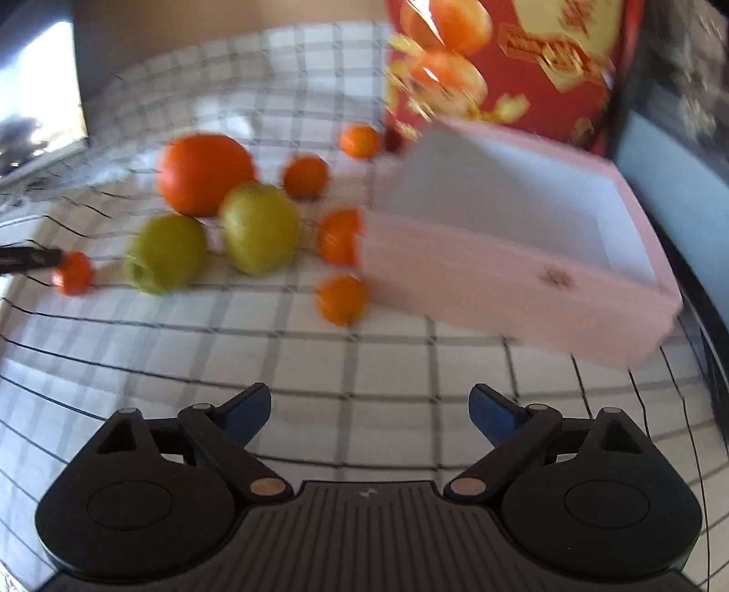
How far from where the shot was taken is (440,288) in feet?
0.615

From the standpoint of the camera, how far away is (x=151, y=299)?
23.1 cm

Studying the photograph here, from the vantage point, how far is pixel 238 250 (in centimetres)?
21.3

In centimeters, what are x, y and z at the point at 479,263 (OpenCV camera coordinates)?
(5.7, -2.2, 16.7)

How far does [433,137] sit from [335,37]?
200 millimetres

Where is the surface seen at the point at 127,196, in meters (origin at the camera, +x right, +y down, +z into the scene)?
(-0.315, -0.144, 0.348)

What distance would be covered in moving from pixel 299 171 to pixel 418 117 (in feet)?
0.476

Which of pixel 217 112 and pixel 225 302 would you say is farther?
pixel 217 112

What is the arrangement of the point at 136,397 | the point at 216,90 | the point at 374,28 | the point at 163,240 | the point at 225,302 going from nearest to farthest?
the point at 136,397 → the point at 163,240 → the point at 225,302 → the point at 374,28 → the point at 216,90

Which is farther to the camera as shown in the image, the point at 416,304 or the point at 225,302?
the point at 225,302

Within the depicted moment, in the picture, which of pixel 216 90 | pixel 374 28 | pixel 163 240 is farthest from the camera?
pixel 216 90

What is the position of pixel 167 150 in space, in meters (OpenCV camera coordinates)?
(-0.149, -0.116, 0.202)

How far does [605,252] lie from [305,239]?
0.911 feet

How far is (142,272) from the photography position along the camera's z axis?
19.8cm

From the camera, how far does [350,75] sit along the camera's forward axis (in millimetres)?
359

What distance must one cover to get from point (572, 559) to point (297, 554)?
0.042 m

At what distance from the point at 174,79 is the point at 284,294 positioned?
40.8cm

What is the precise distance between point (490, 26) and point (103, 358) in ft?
1.409

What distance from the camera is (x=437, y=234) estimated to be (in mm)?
164

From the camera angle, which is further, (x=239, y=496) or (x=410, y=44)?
(x=410, y=44)

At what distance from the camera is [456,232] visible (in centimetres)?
16.2

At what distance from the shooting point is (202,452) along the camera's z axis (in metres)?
0.065

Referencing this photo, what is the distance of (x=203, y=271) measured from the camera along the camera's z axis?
25.1cm
